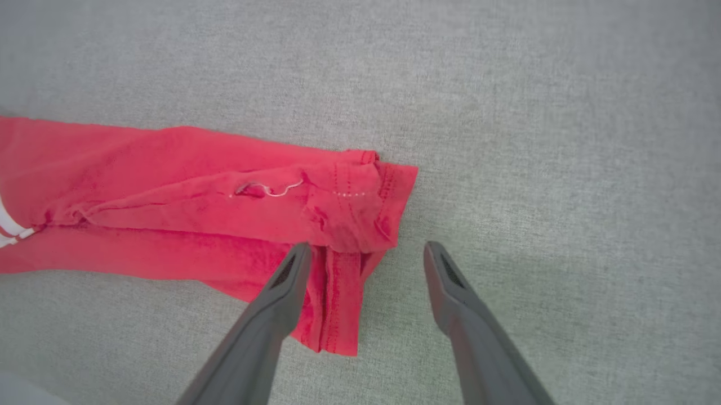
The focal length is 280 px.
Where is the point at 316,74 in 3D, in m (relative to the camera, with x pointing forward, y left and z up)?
(0.201, 0.031, 0.093)

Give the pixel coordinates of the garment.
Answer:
(169, 186)

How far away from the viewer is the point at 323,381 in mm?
164

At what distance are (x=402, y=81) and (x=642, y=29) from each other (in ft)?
0.55

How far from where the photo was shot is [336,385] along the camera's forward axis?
16.2cm

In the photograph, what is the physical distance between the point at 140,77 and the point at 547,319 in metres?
0.35

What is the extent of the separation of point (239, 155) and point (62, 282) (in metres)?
0.20

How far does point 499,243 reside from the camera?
0.514 ft

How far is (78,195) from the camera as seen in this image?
192 mm

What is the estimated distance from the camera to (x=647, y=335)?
0.14 metres

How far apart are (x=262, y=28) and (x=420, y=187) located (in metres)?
0.18

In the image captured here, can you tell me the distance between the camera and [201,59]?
225mm

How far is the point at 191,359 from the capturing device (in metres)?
0.18

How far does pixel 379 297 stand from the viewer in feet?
0.54

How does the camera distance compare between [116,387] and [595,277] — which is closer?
[595,277]

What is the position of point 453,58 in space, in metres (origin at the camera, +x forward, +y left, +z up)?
(0.188, -0.065, 0.099)

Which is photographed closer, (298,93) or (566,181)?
(566,181)
